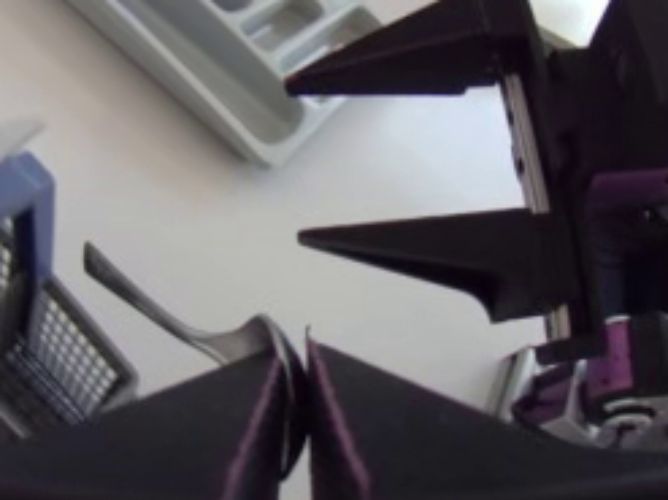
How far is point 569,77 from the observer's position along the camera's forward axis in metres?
0.20

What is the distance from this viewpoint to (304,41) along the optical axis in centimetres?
57.3

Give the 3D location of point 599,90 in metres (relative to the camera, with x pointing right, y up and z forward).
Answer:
(0.091, 0.052, 0.190)

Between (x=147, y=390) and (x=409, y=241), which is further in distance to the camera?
(x=147, y=390)

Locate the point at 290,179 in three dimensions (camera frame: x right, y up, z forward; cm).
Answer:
(-3.7, 6.1, 52.7)

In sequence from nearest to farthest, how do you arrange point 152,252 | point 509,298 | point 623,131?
point 623,131, point 509,298, point 152,252

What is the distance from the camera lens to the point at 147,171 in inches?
18.06

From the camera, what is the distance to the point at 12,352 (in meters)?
0.33

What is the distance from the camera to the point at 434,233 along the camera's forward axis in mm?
201

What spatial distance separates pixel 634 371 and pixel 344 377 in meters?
0.39

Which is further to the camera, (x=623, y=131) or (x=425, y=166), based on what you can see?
(x=425, y=166)

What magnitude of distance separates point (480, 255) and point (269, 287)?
28.5 centimetres

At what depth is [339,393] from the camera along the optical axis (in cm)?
7.9

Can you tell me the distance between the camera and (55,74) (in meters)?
0.46

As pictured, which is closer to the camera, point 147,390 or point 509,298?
point 509,298

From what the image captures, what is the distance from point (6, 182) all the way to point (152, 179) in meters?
0.28

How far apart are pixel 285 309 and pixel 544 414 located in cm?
22.0

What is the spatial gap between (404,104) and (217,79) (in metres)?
0.22

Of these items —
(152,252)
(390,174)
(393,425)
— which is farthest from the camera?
(390,174)

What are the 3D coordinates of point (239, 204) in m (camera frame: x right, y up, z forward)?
(-0.076, 0.037, 0.489)

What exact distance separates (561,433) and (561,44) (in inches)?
32.35

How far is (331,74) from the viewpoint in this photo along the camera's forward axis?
22.2 centimetres

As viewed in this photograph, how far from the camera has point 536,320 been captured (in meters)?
0.60
